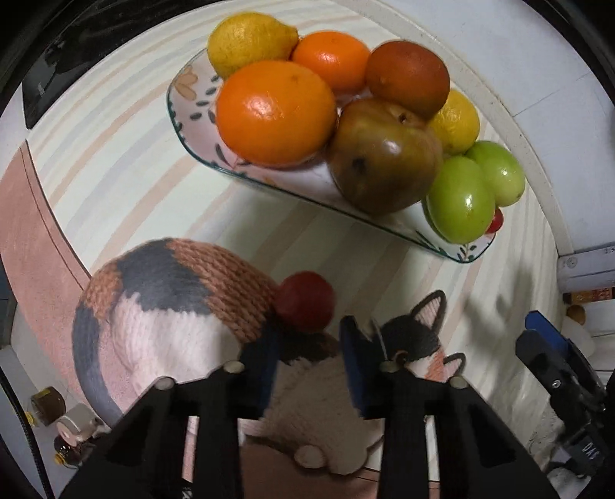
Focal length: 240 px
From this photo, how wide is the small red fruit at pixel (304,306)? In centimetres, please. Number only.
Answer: 3.2
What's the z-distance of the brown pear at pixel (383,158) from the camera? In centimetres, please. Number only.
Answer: 8.9
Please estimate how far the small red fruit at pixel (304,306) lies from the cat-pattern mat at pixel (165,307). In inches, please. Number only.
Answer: 3.1
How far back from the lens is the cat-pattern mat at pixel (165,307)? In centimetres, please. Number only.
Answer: 11.3
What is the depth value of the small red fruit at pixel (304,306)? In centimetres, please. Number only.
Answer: 11.2
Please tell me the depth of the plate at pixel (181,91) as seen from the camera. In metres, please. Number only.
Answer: 0.103
